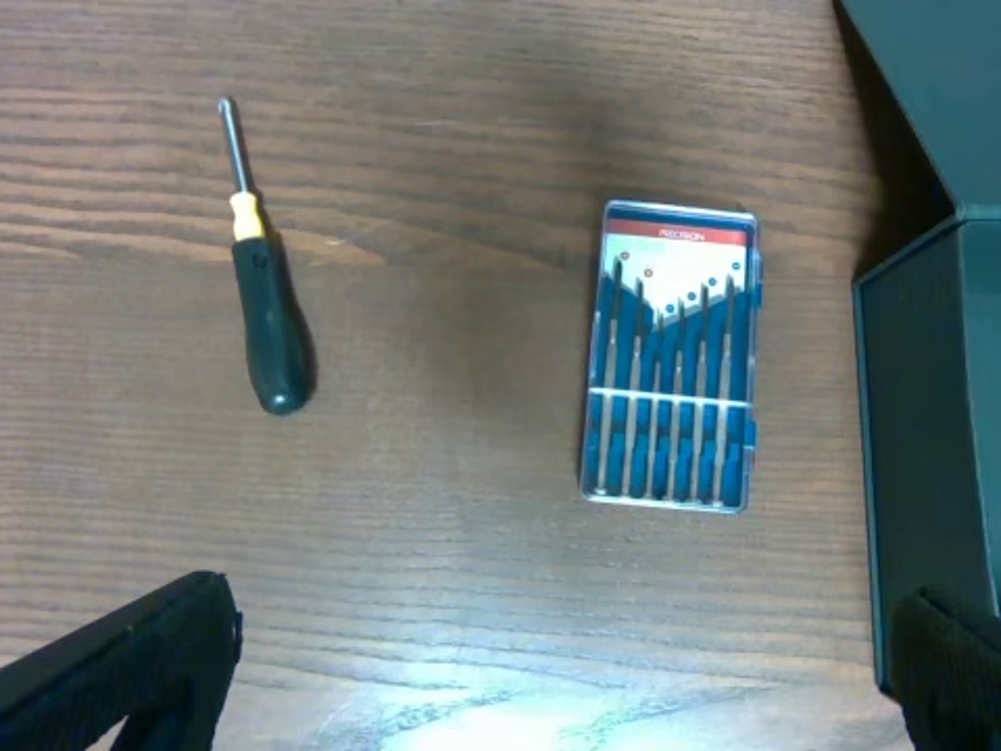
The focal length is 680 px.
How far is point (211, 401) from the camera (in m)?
0.29
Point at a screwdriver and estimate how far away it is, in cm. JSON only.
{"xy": [276, 324], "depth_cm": 28.0}
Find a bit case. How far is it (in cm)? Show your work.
Position in the image: (670, 405)
Edges: (664, 505), (687, 208)
Span in pixels = sqrt((687 - 664)**2 + (505 - 208)**2) = 298 px
Real span ~ 13.4 cm
Distance = focal length * real span / span in pixels = 680 * 13.4 / 298 = 30.6 cm
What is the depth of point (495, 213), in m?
0.31
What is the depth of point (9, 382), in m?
0.29
